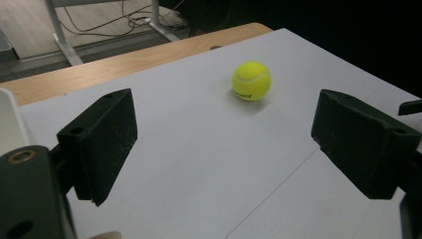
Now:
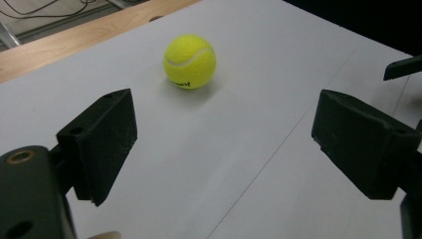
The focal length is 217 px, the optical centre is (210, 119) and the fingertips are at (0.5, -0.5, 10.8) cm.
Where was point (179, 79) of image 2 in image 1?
[244, 91]
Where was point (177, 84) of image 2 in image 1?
[240, 95]
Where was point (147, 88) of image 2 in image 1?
[214, 96]
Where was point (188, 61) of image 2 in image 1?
[254, 79]
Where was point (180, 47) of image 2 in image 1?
[249, 68]
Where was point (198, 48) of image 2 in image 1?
[261, 71]
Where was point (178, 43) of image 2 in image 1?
[248, 65]
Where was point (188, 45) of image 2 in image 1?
[255, 68]
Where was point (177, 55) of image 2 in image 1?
[246, 74]
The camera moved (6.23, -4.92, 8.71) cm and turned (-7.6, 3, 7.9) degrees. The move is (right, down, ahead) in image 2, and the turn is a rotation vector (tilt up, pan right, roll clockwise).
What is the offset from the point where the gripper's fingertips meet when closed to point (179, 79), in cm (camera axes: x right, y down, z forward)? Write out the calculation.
Same point in image 1: (244, 91)
Lens distortion: small
With the camera's turn undone = (244, 91) rotated by (7.6, -3, -7.9) degrees = (227, 58)
Disparity in x = 227 - 179 = 48 px
Pixels from centre = 227 - 210 = 17 px
Depth = (focal length × move right - pixels from centre × move ahead) / disparity = (217 × 6.23 - 17 × 8.71) / 48 = (1351.91 - 148.07) / 48 = 1203.84 / 48 = 25.1 cm
Right of the camera = (x - centre x) × depth / focal length = (179 - 210) × 25.1 / 217 = -3.6 cm
Down from the camera = (y - centre y) × depth / focal length = (79 - 119) × 25.1 / 217 = -4.6 cm
From the fingertips = (right, down, depth) - fingertips = (-3.6, -4.6, 25.1) - (0.5, -0.5, 10.8) = (-4.1, -4.1, 14.3) cm
Would closing now pinch that exact spot? no
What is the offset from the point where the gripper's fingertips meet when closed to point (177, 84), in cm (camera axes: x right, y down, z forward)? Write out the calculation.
Same point in image 1: (240, 95)
Lens distortion: small
With the camera's turn undone = (240, 95) rotated by (7.6, -3, -7.9) degrees = (223, 62)
Disparity in x = 223 - 177 = 46 px
Pixels from centre = 223 - 210 = 13 px
Depth = (focal length × move right - pixels from centre × move ahead) / disparity = (217 × 6.23 - 13 × 8.71) / 46 = (1351.91 - 113.23) / 46 = 1238.68 / 46 = 26.9 cm
Right of the camera = (x - centre x) × depth / focal length = (177 - 210) × 26.9 / 217 = -4.1 cm
Down from the camera = (y - centre y) × depth / focal length = (84 - 119) × 26.9 / 217 = -4.3 cm
From the fingertips = (right, down, depth) - fingertips = (-4.1, -4.3, 26.9) - (0.5, -0.5, 10.8) = (-4.6, -3.8, 16.1) cm
Would closing now pinch that exact spot? no
